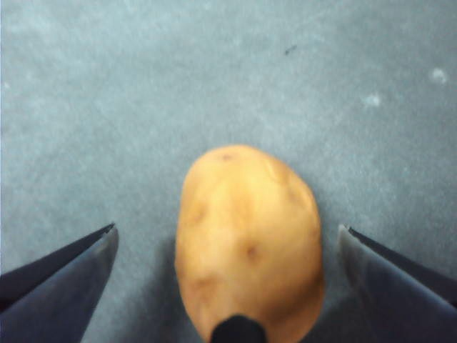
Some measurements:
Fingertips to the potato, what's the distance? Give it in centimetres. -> 2.8
